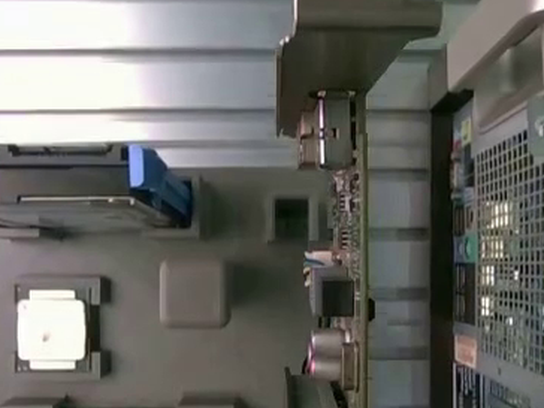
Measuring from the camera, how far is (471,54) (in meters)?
0.306

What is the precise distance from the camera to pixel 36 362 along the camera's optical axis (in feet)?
1.186

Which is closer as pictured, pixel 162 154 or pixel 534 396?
pixel 534 396

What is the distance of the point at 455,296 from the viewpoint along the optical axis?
1.196 ft

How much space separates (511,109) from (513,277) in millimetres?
82

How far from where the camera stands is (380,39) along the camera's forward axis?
0.108m

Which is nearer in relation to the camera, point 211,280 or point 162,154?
point 211,280

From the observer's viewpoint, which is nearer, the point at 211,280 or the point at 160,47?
the point at 211,280

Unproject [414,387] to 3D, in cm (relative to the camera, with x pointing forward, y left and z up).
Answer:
(37.8, -9.5, -12.2)

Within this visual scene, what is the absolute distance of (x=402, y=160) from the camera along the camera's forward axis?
15.57 inches

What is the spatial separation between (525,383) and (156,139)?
26.8cm

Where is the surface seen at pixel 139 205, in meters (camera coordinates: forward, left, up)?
(0.251, 0.056, -0.001)

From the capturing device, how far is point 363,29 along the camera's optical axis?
10.6 cm

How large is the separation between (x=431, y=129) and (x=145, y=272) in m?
0.205

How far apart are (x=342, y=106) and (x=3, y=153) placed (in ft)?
0.532

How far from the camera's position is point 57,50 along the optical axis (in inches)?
16.02

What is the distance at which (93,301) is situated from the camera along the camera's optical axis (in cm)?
37.0
